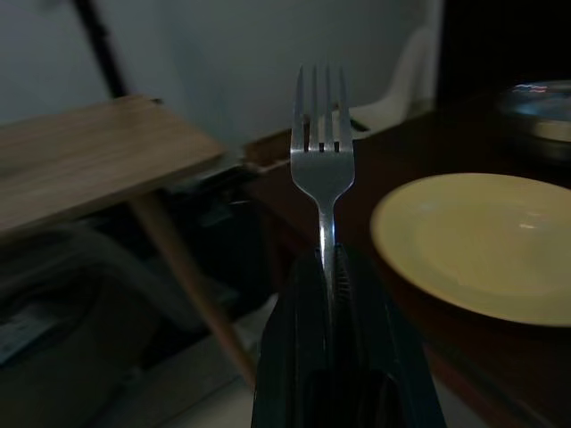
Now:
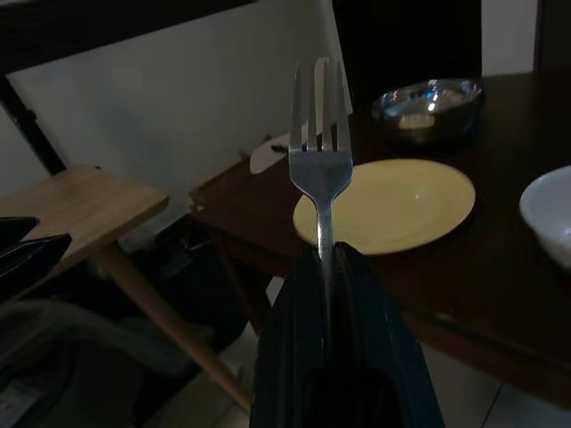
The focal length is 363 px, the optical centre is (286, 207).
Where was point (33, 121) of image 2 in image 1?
[101, 38]
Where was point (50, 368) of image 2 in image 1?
[70, 296]
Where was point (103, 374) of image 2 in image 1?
[120, 313]
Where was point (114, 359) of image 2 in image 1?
[133, 301]
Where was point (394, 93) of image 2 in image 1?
[542, 85]
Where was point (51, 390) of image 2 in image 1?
[66, 319]
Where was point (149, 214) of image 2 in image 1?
[198, 167]
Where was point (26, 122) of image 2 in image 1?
[96, 37]
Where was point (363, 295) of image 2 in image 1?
on the gripper
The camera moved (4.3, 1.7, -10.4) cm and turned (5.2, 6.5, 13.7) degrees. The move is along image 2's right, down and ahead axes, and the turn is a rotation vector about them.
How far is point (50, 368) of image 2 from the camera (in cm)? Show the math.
Match in image 1: (70, 296)
Lens distortion: small
Without the rotation = (70, 296) rotated by (-5.2, -6.5, -13.7) degrees = (37, 400)
Disparity in y = 400 - 368 = 32 px
Pixels from centre = 400 - 207 = 193 px
Depth = (focal length * move down - pixels from centre * move ahead) / disparity = (363 * 1.7 - 193 * (-10.4)) / 32 = (617.1 - (-2007.2)) / 32 = 2624.3 / 32 = 82.0 cm
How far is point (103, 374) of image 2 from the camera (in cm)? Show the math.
Match in image 1: (120, 313)
Lens distortion: small
Without the rotation = (120, 313) rotated by (-5.2, -6.5, -13.7) degrees = (98, 403)
Disparity in y = 403 - 374 = 29 px
Pixels from centre = 403 - 207 = 196 px
Depth = (focal length * move down - pixels from centre * move ahead) / disparity = (363 * 1.7 - 196 * (-10.4)) / 29 = (617.1 - (-2038.4)) / 29 = 2655.5 / 29 = 91.6 cm
